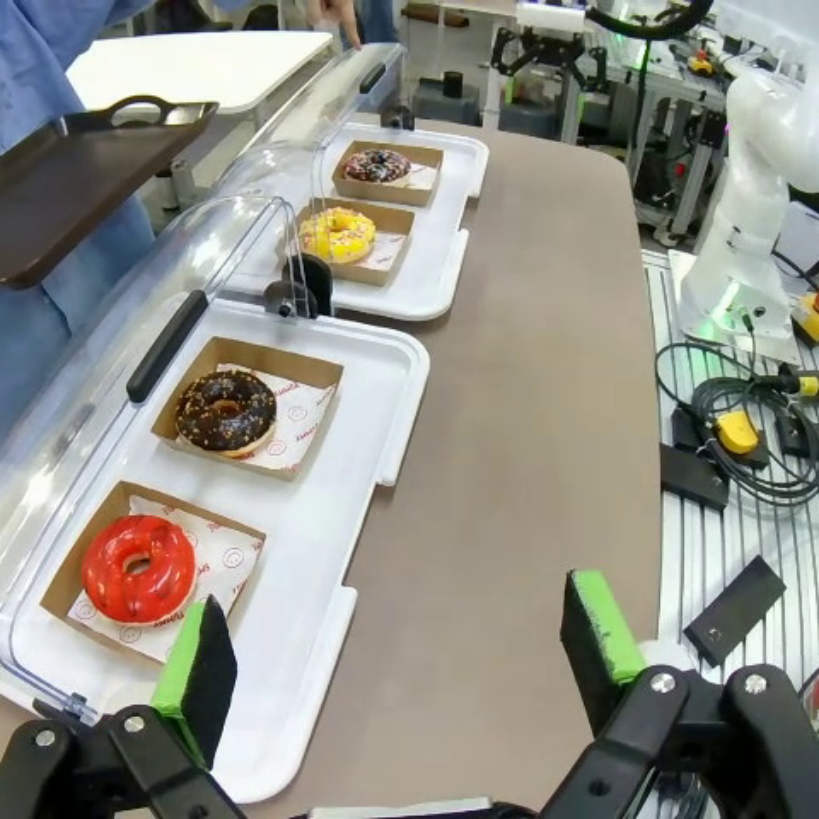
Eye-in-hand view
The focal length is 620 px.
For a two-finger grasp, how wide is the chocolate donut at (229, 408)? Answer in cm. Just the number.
8.8
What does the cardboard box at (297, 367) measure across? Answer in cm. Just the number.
14.5
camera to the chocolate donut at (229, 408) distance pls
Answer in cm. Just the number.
54.7
